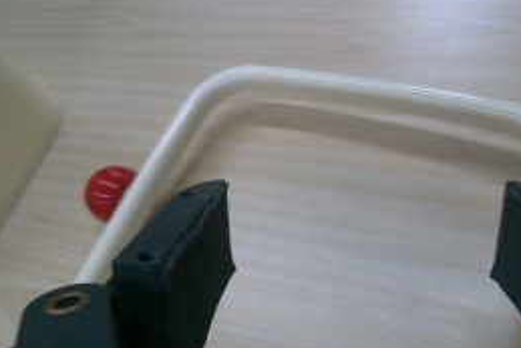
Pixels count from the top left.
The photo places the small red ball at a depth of 0.18 m.
